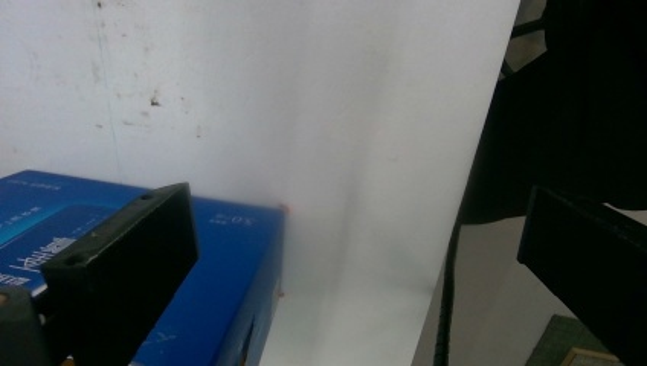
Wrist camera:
Relative to the camera, is the blue box at x=214, y=281 nearer than the surface at x=87, y=195? Reply YES or NO.
YES
Can you tell if the surface at x=34, y=194 is more than 100 mm away from the camera? Reply YES or NO.
YES
Estimate the real-world distance between the surface at x=460, y=285 and the surface at x=34, y=194. Give it in millimeters.
1098
Using depth, how far is the surface at x=313, y=302 from the surface at x=72, y=44 (millimeters)?
301
The surface at x=377, y=348 — depth (millimeters)?
342
